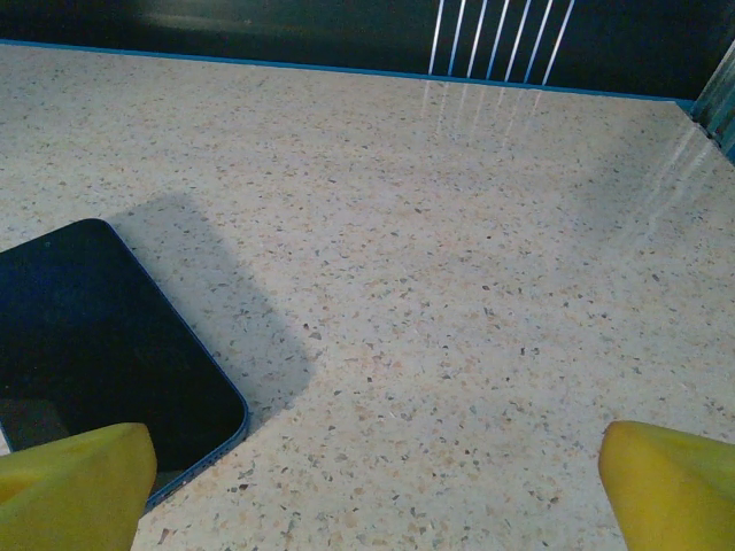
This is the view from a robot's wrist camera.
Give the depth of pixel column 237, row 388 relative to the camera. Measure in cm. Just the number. 18.2
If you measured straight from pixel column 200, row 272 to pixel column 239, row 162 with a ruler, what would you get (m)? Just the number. 0.098
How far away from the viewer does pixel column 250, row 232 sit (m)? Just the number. 0.246
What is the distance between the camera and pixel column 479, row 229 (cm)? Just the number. 26.2
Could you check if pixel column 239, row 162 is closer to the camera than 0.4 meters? Yep.
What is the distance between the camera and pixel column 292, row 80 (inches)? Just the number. 14.8
